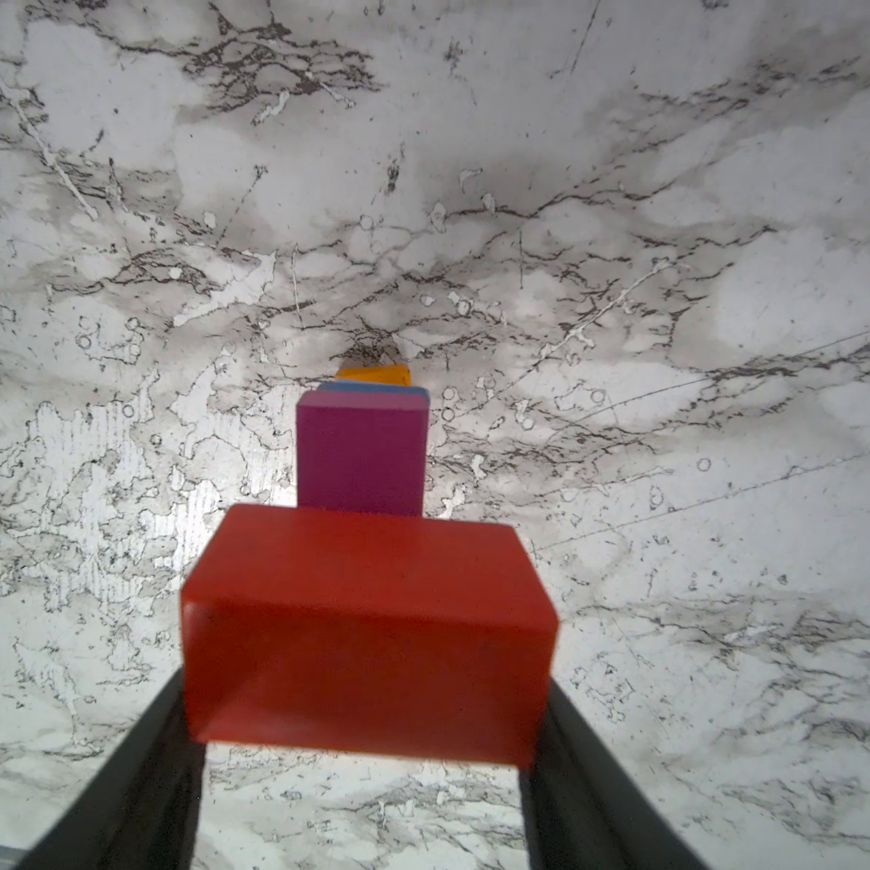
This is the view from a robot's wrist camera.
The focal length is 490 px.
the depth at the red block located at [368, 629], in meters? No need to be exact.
0.07 meters

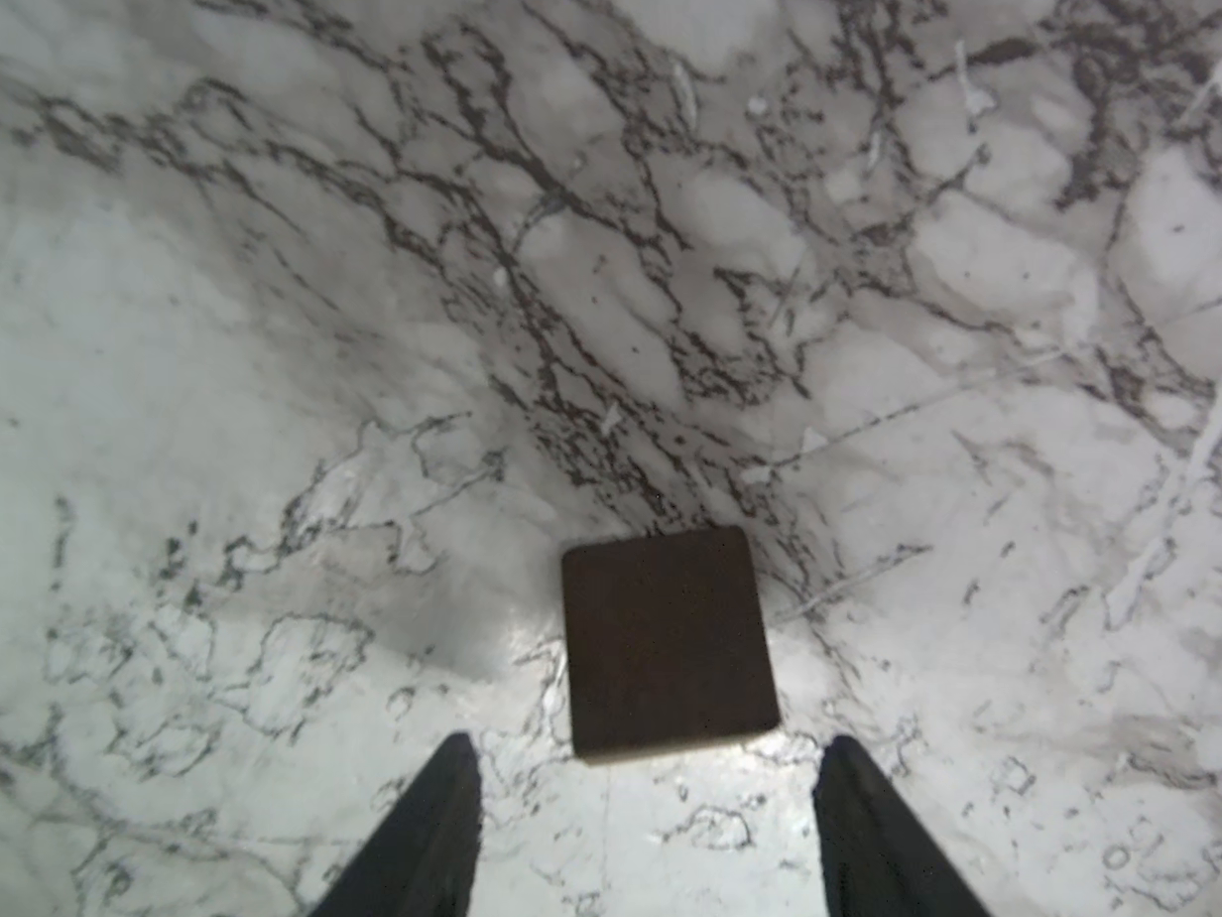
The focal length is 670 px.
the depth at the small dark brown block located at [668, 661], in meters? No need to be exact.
0.10 meters

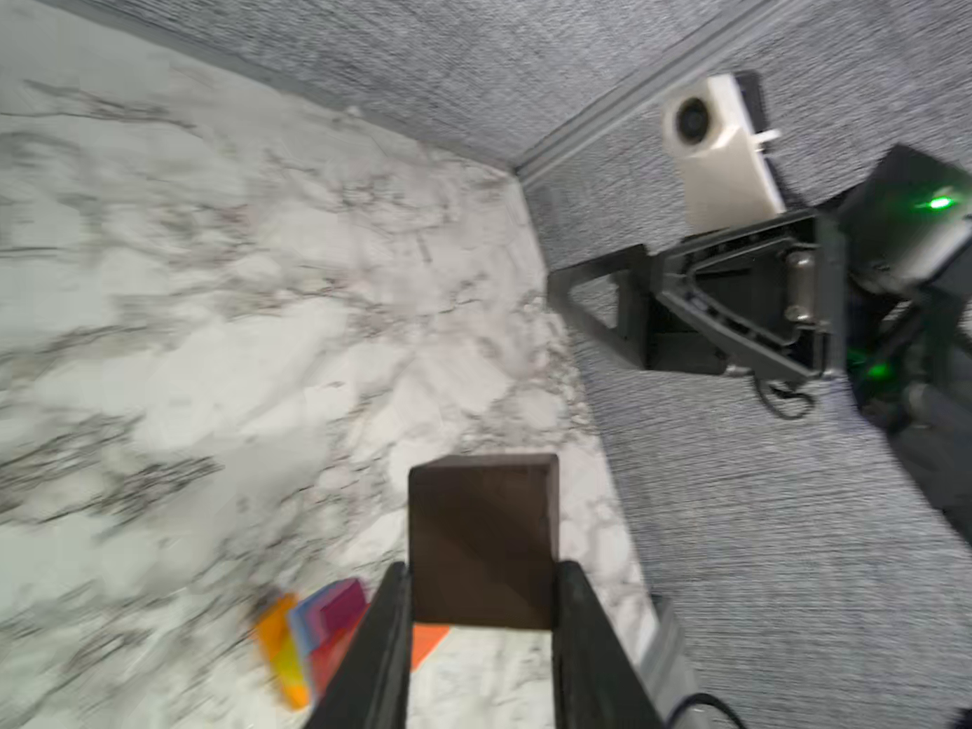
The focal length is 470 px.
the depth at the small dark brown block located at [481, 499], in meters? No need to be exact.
0.09 meters

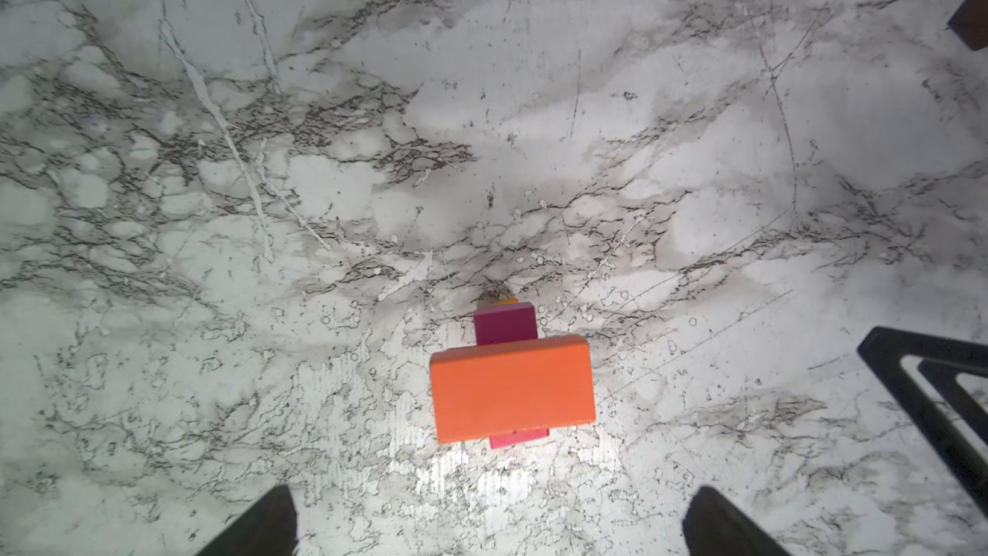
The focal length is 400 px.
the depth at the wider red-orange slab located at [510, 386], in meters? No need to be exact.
0.15 meters

